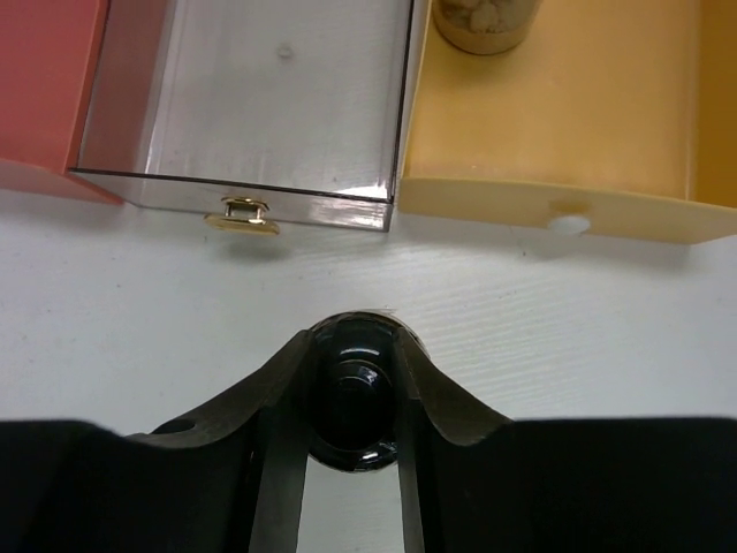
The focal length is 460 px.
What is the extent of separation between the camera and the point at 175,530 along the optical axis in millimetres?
48

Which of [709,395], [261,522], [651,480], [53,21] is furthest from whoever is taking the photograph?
[709,395]

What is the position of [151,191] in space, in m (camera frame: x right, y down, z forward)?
(-0.116, -0.047, 0.240)

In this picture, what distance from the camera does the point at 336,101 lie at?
0.942ft

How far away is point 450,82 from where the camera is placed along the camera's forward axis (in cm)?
28.8

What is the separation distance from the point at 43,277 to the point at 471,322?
0.263m

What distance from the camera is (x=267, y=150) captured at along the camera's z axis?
0.929 ft

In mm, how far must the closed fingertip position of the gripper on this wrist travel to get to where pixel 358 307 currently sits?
125

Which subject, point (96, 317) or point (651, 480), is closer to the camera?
point (651, 480)

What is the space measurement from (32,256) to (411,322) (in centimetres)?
23.7

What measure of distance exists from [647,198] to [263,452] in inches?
8.31

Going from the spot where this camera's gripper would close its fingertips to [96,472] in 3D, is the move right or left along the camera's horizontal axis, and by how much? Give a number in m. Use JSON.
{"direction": "left", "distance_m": 0.016}

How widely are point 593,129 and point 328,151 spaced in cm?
16.7

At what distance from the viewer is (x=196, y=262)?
27.8cm

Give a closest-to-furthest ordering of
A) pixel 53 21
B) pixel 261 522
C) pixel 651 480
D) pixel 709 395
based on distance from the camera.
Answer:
pixel 651 480 → pixel 261 522 → pixel 53 21 → pixel 709 395

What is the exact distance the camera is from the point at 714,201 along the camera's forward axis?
0.858 ft

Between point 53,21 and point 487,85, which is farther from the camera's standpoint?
point 487,85

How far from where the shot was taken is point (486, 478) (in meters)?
0.039

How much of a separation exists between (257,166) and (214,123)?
1.56 inches

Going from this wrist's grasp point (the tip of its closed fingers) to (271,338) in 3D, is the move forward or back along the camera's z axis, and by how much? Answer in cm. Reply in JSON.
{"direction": "forward", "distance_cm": 12.3}

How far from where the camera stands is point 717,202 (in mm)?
260

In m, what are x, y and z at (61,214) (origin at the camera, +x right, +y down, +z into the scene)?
(-0.193, -0.041, 0.281)

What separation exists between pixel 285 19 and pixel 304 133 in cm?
8.0

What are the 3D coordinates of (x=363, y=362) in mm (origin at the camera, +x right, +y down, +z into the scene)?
(-3, 28, 157)

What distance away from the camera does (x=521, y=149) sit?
0.927 feet

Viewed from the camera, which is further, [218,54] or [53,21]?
[218,54]

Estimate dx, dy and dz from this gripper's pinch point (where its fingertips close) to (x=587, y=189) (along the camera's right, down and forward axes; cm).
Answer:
(10.6, -6.1, 6.1)
